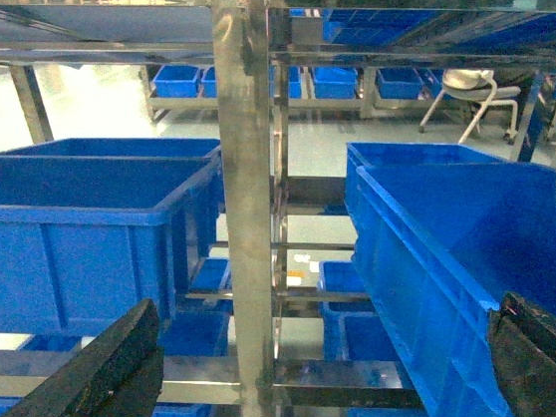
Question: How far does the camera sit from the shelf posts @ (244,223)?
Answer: approximately 33.9 centimetres

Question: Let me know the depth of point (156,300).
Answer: approximately 48.4 centimetres

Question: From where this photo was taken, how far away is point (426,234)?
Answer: approximately 38.8 centimetres

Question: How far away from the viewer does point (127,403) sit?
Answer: approximately 8.4 centimetres

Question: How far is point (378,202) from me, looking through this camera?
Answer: approximately 53.3 centimetres

